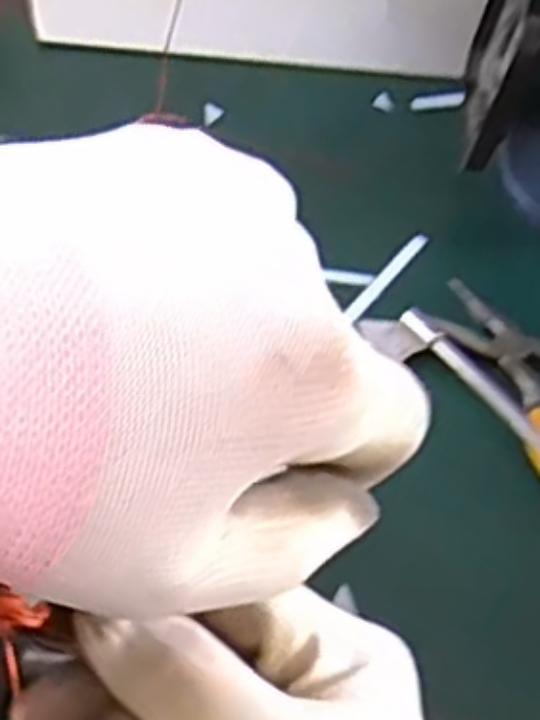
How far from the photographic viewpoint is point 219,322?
193mm

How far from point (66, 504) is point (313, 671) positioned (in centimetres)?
10.4

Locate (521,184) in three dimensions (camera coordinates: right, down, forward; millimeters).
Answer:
(115, -80, 511)

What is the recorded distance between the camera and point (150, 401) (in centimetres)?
19.3

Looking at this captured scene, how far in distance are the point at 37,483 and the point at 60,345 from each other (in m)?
0.024

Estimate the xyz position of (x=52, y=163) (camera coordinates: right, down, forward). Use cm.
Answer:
(-4.5, -4.0, 22.6)

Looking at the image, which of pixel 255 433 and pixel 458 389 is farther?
pixel 458 389

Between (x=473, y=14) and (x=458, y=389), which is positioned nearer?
(x=458, y=389)

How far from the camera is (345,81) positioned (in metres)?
0.562

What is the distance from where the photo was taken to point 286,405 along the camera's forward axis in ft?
0.652

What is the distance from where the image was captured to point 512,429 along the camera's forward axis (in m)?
0.442

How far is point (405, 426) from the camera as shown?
0.231 m

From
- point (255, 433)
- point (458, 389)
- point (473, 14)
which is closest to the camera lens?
point (255, 433)

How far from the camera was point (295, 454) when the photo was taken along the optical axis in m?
0.210

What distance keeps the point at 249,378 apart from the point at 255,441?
1.2 centimetres

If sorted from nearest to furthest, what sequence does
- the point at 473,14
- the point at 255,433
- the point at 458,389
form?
1. the point at 255,433
2. the point at 458,389
3. the point at 473,14

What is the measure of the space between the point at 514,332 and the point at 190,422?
296 millimetres

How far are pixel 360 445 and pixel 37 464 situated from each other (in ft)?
0.212

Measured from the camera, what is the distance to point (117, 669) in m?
0.266

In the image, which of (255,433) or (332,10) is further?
(332,10)

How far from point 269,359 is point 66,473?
4.1 cm

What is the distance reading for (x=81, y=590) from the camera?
0.661 ft

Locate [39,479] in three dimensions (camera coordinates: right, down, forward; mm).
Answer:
(-40, 21, 193)
